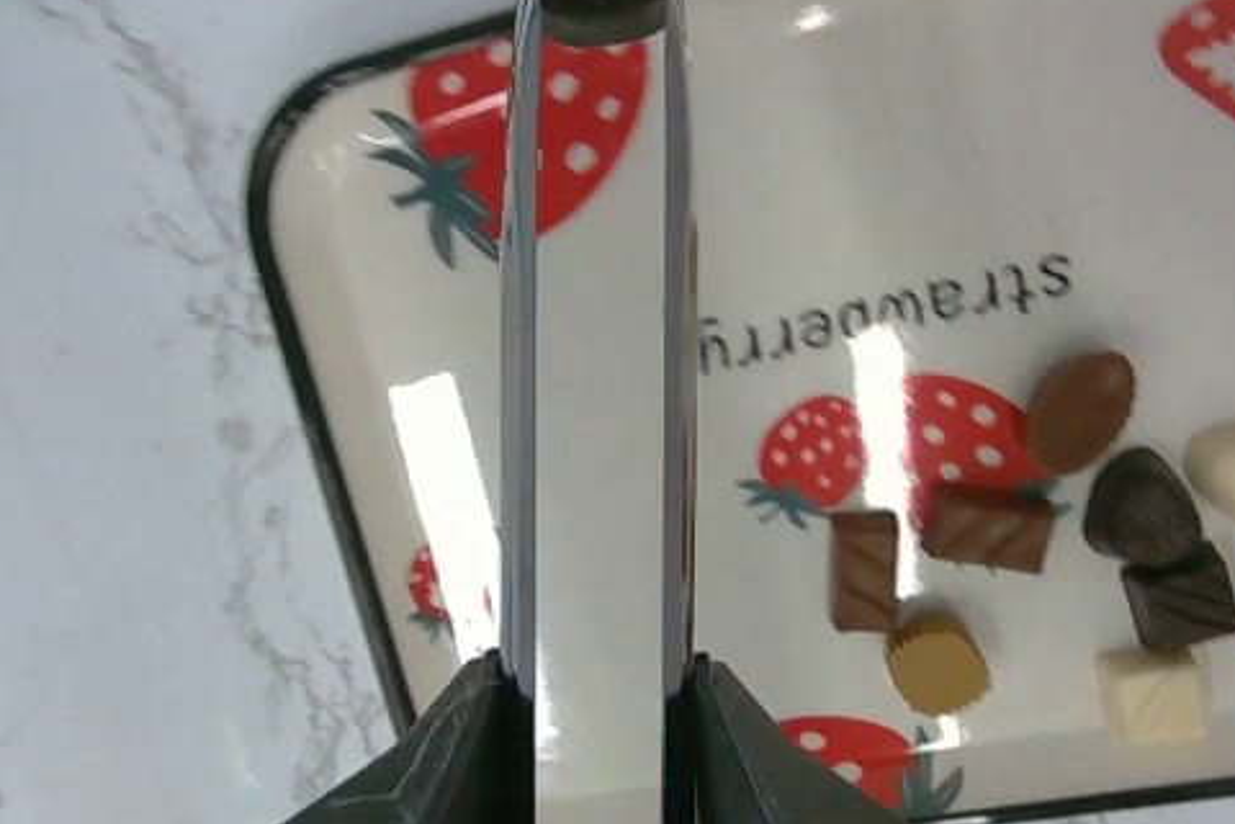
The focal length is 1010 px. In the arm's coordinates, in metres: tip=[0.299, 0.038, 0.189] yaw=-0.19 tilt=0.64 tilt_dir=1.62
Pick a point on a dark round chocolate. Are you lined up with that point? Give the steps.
Dark round chocolate: at (1081, 405)
Where the gripper would land if lowered straight down: (698, 478)
Error right in the image: about 0.107 m
Error up in the image: about 0.027 m
Image right, in the arm's axes = (cos(yaw), sin(yaw)) = (cos(-0.19), sin(-0.19)) = (0.982, -0.189)
Image up, in the arm's axes = (-sin(yaw), cos(yaw)) = (0.189, 0.982)
Move = error right * image right + error up * image up = 0.107 * (0.982, -0.189) + 0.027 * (0.189, 0.982) = (0.110, 0.006) m
New position = tip + move = (0.299, 0.038) + (0.110, 0.006) = (0.409, 0.044) m
Distance to move = sqrt(0.110^2 + 0.006^2) = 0.110 m
Lined up (within 0.02 m)? 0.110 >= 0.02, so no
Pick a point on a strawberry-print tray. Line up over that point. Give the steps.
Strawberry-print tray: at (994, 153)
Where the gripper would land if lowered straight down: (698, 478)
Error right in the image: about 0.081 m
Error up in the image: about 0.095 m
Image right, in the arm's axes = (cos(yaw), sin(yaw)) = (cos(-0.19), sin(-0.19)) = (0.982, -0.189)
Image up, in the arm's axes = (-sin(yaw), cos(yaw)) = (0.189, 0.982)
Move = error right * image right + error up * image up = 0.081 * (0.982, -0.189) + 0.095 * (0.189, 0.982) = (0.097, 0.078) m
New position = tip + move = (0.299, 0.038) + (0.097, 0.078) = (0.396, 0.116) m
Distance to move = sqrt(0.097^2 + 0.078^2) = 0.124 m
Lined up before the move (within 0.02 m)? 0.124 >= 0.02, so no
